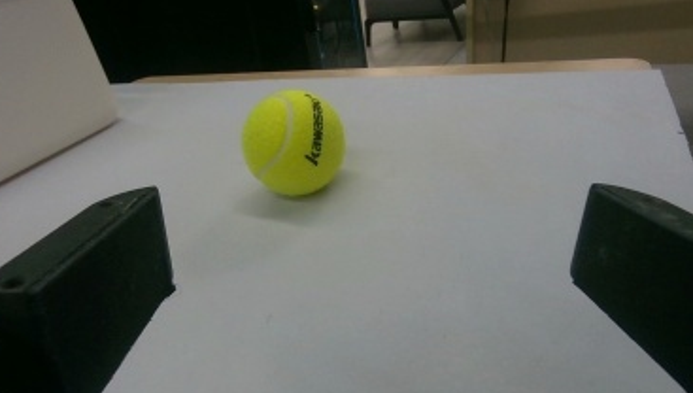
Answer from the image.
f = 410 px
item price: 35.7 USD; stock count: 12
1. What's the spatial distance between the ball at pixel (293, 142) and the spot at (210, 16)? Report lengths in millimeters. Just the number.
1110
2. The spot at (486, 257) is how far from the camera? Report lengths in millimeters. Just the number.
196
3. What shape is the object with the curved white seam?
Round, like a sphere
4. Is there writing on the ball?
Yes, there is dark writing on the ball.
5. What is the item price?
35.7 USD
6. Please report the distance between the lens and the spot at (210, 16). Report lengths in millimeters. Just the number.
1171
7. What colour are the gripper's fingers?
Black
